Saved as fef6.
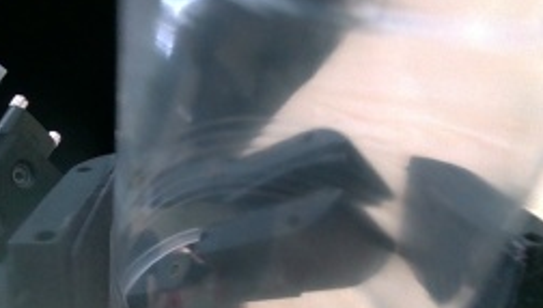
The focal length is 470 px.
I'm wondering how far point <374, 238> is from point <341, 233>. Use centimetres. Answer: Approximately 0.5 centimetres.
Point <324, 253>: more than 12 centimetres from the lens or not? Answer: No.
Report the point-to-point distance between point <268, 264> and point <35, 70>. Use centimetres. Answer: Approximately 109.6 centimetres.
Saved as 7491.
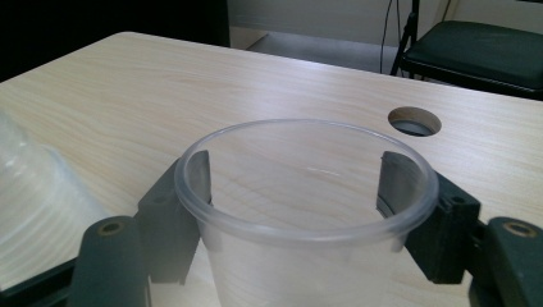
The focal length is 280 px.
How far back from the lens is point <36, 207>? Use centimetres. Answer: Approximately 11.2 centimetres.
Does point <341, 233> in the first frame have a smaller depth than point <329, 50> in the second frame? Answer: Yes.
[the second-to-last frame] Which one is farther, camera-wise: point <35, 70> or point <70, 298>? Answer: Point <35, 70>.
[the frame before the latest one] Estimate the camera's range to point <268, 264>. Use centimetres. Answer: Approximately 7.7 centimetres.
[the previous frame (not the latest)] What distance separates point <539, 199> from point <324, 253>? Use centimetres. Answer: Approximately 22.2 centimetres.
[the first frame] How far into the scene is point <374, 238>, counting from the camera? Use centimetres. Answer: Approximately 7.6 centimetres.
